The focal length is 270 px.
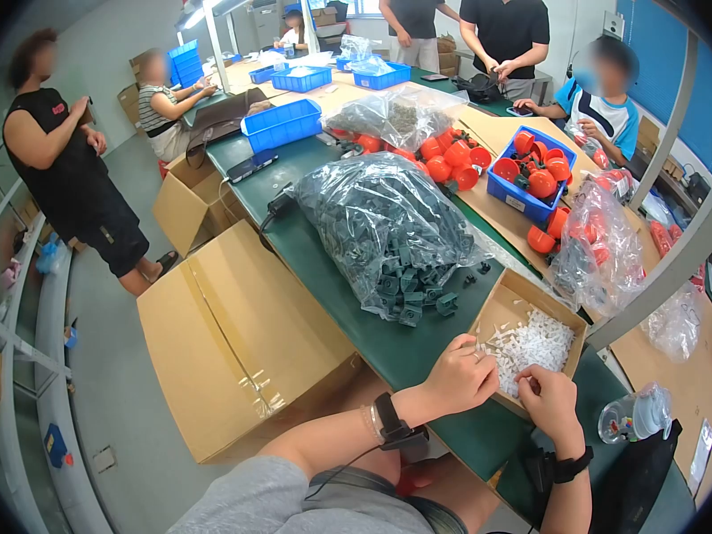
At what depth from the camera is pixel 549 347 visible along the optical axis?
0.346 metres

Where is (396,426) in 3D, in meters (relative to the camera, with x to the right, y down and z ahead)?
(0.051, 0.201, 0.301)

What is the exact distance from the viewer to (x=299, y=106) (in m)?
0.828

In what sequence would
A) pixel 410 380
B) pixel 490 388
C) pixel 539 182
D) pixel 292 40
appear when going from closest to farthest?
1. pixel 490 388
2. pixel 410 380
3. pixel 539 182
4. pixel 292 40

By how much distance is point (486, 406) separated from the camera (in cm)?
30.4

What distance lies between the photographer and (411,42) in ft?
4.908

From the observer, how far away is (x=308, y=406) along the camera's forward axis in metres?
0.550

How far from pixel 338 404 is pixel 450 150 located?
0.609m

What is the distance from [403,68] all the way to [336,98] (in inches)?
15.34

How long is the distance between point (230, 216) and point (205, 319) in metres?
0.392

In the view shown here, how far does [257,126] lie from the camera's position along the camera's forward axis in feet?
2.643

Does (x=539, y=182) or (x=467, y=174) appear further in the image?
(x=467, y=174)

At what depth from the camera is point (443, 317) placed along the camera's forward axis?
1.379ft

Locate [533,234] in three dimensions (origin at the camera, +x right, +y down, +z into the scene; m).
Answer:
(0.355, -0.066, 0.463)

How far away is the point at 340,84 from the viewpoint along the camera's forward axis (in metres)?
1.098

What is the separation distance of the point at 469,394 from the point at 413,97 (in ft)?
2.035

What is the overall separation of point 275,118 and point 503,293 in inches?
34.28

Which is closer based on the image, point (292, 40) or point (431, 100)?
point (431, 100)

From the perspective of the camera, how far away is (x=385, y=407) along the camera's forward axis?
32.2 cm

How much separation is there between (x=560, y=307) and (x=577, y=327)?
0.052 meters

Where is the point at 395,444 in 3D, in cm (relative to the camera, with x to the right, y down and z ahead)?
(5.8, 25.8, 33.5)

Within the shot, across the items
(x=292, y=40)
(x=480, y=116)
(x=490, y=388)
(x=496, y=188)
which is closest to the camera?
(x=490, y=388)

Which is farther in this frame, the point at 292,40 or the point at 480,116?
the point at 292,40
